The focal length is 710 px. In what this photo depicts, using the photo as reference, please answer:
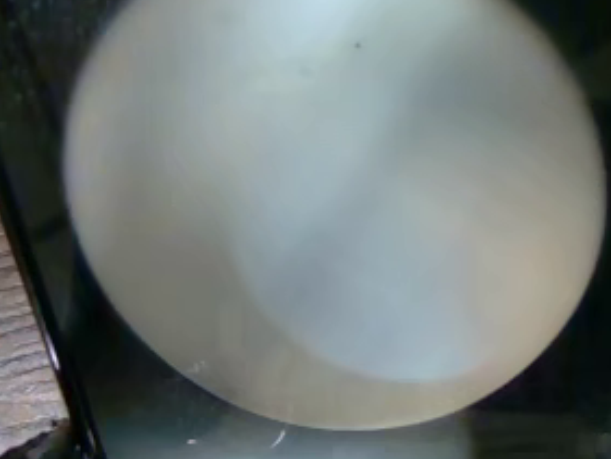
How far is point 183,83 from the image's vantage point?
0.253 ft

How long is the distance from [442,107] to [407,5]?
1.1 centimetres

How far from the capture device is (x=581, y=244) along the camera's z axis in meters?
0.076

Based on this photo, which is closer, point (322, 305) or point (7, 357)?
point (322, 305)

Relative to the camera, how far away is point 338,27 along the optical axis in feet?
0.233

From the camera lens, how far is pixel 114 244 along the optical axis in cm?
8.7

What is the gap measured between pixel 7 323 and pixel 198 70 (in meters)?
0.049

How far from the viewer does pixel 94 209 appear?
8.6cm

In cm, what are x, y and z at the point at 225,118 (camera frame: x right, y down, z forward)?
(-0.8, -1.2, 7.7)

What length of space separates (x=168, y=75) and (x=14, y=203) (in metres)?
0.029

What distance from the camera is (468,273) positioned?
3.11 inches

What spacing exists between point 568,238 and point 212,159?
0.040 meters

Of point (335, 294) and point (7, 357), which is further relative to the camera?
point (7, 357)

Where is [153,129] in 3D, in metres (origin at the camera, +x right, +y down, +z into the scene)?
(-0.016, -0.011, 0.080)

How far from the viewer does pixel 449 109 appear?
72 mm

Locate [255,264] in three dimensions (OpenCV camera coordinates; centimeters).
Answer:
(-0.5, 0.4, 8.3)

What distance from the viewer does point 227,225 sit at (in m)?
0.082

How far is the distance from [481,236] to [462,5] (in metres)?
0.025

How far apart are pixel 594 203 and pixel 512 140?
0.012 metres

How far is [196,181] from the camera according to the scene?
8.0cm

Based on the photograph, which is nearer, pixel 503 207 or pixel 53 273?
pixel 503 207
